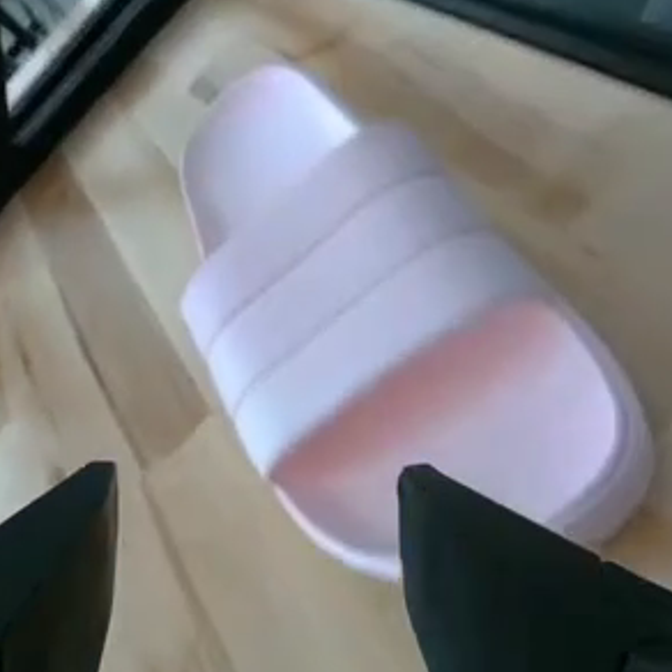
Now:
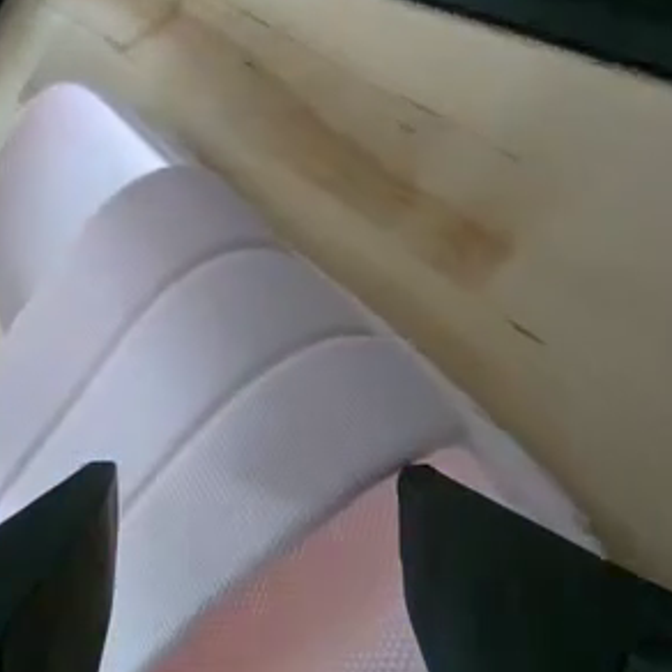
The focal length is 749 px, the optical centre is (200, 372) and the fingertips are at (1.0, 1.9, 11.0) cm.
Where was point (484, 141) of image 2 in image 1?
[575, 136]
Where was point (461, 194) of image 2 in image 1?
[556, 167]
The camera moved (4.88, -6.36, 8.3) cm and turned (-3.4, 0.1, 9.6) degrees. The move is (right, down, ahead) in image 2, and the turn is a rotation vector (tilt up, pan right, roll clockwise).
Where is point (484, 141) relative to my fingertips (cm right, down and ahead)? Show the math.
In image 1: (575, 136)
Lens distortion: small
Corrected for the turn = (575, 136) rotated by (3.4, -0.1, -9.6) degrees = (533, 25)
Parallax in y = 25 - 141 = -116 px
Pixels from centre = 25 - 372 = -347 px
Depth = (focal length * move down - pixels from centre * move ahead) / parallax = (749 * (-6.36) - (-347) * 8.3) / (-116) = (-4763.64 - (-2880.1)) / (-116) = -1883.54 / (-116) = 16.2 cm
Right of the camera = (x - centre x) * depth / focal length = (484 - 200) * 16.2 / 749 = 6.1 cm
Down from the camera = (y - centre y) * depth / focal length = (141 - 372) * 16.2 / 749 = -5.0 cm
Offset = (right, down, depth) - fingertips = (6.1, -5.0, 16.2) - (1.0, 1.9, 11.0) = (5.1, -6.9, 5.2) cm
Between the fingers? no
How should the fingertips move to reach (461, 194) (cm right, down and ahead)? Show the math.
In image 1: (556, 167)
Lens distortion: small
Corrected for the turn = (556, 167) rotated by (3.4, -0.1, -9.6) degrees = (518, 61)
Parallax in y = 61 - 194 = -133 px
Pixels from centre = 61 - 372 = -311 px
Depth = (focal length * move down - pixels from centre * move ahead) / parallax = (749 * (-6.36) - (-311) * 8.3) / (-133) = (-4763.64 - (-2581.3)) / (-133) = -2182.34 / (-133) = 16.4 cm
Right of the camera = (x - centre x) * depth / focal length = (461 - 200) * 16.4 / 749 = 5.7 cm
Down from the camera = (y - centre y) * depth / focal length = (194 - 372) * 16.4 / 749 = -3.9 cm
Offset = (right, down, depth) - fingertips = (5.7, -3.9, 16.4) - (1.0, 1.9, 11.0) = (4.7, -5.8, 5.4) cm
Between the fingers? no
